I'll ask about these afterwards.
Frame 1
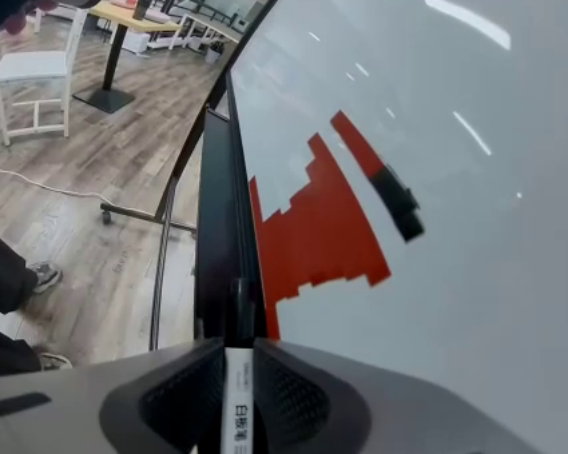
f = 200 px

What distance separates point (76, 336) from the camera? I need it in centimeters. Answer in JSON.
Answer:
{"estimate_cm": 44.9}
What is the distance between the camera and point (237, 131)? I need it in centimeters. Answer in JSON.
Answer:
{"estimate_cm": 26.6}
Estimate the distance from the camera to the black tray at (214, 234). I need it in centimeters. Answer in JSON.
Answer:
{"estimate_cm": 15.6}
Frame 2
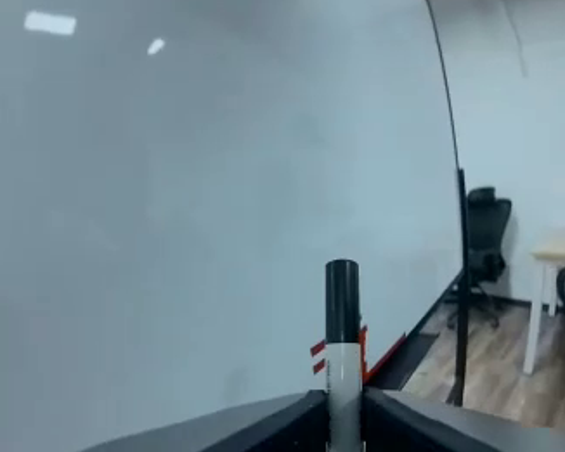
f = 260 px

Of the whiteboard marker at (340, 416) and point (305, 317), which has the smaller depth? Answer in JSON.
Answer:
{"estimate": "whiteboard marker at (340, 416)"}
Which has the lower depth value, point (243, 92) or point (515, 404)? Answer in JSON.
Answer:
{"estimate": "point (243, 92)"}
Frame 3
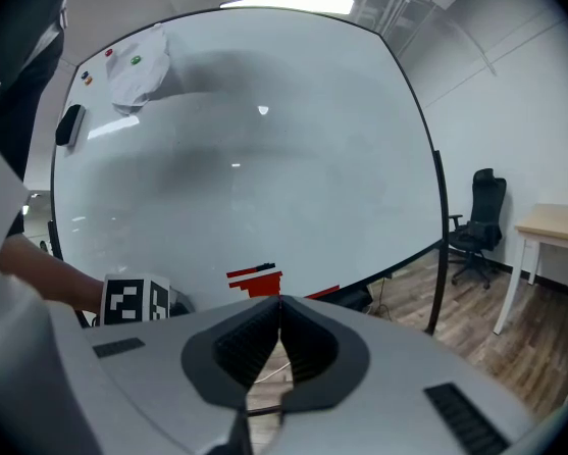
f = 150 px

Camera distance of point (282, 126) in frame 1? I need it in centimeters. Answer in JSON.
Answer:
{"estimate_cm": 18.1}
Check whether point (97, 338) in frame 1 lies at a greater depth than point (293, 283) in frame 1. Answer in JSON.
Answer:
{"estimate": true}
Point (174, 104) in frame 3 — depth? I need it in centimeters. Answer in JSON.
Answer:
{"estimate_cm": 22.2}
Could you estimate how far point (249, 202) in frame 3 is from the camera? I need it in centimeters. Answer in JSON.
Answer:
{"estimate_cm": 27.6}
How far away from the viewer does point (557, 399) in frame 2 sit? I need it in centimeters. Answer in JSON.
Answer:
{"estimate_cm": 70.0}
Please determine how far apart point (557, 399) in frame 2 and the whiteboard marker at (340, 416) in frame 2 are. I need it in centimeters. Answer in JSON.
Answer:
{"estimate_cm": 169.1}
